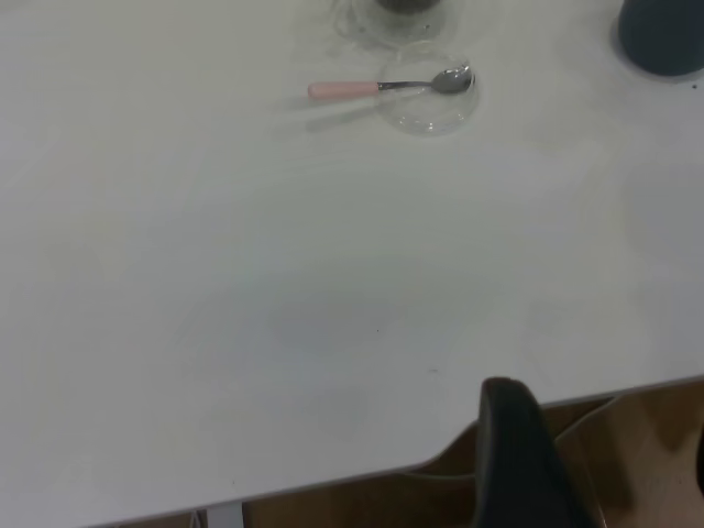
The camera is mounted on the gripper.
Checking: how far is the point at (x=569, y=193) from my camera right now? 53.3cm
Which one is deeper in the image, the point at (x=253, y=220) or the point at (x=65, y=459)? the point at (x=253, y=220)
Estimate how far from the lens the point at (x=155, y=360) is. 48.0cm
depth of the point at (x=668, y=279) 50.0cm
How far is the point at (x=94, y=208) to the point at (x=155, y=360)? 13.9cm
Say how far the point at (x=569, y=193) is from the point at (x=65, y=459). 41.4cm
